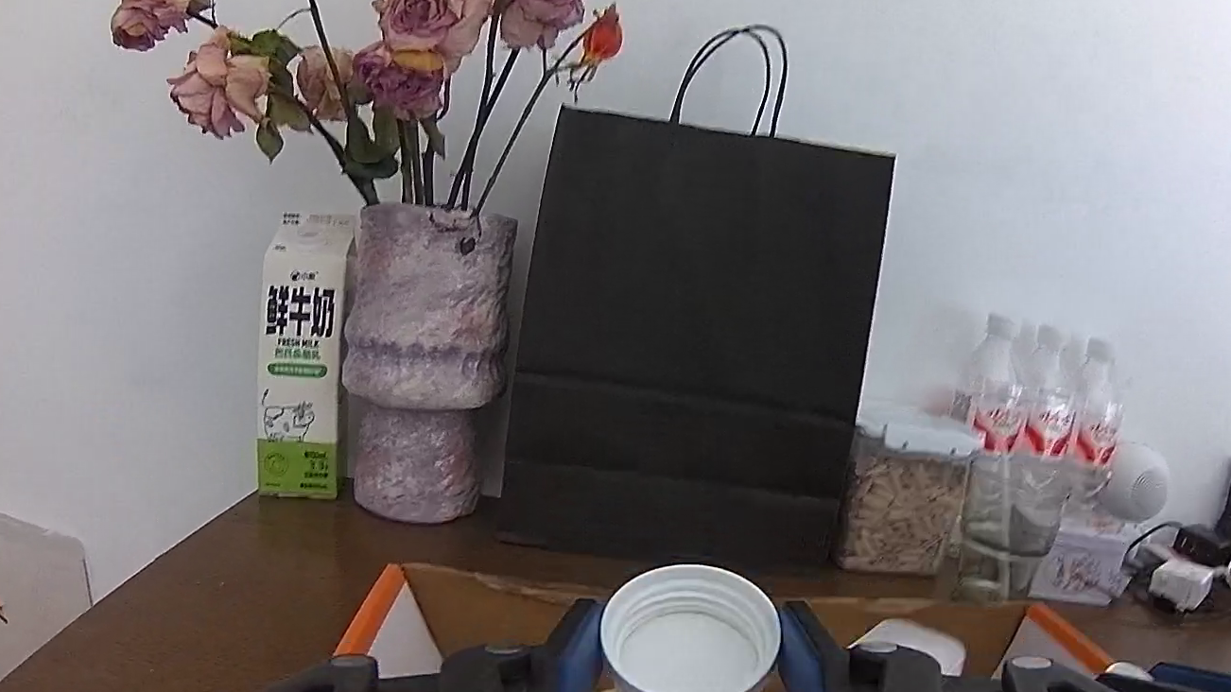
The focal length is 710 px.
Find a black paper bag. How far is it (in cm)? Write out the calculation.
Location: (701, 290)
Opposite edges: (525, 304), (864, 357)
Apparent size = √((864 − 525)² + (357 − 304)²) = 343 px
Real size ≈ 24.7 cm
Depth = focal length × real size / apparent size = 710 × 24.7 / 343 = 51.1 cm
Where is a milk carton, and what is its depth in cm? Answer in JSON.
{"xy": [307, 256], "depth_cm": 47.8}
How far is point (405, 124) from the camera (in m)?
0.42
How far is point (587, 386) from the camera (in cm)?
49.9
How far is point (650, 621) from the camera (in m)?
0.14
